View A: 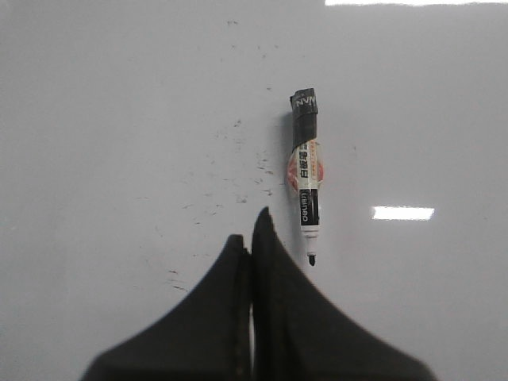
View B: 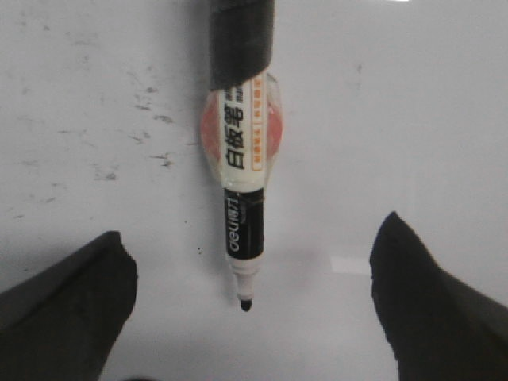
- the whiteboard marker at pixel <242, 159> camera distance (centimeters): 12.7
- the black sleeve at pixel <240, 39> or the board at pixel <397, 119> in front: black sleeve
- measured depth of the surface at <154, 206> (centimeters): 16.0
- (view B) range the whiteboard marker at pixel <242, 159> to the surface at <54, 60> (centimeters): 7.6
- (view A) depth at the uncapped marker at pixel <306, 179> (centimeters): 30.1
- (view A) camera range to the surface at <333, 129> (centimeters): 33.4
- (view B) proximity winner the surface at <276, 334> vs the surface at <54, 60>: surface at <54, 60>
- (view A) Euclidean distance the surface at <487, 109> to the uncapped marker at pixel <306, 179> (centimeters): 16.8
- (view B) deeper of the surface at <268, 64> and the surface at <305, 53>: surface at <305, 53>
